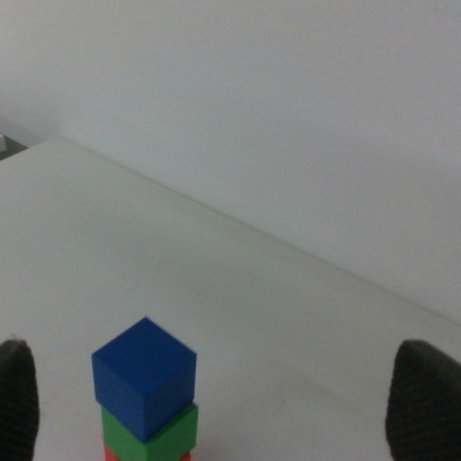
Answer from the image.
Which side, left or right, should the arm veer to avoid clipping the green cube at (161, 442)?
Right
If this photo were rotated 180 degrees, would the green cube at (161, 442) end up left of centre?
No
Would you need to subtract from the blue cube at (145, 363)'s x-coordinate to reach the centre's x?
No
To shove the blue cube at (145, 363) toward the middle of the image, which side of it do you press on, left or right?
Left
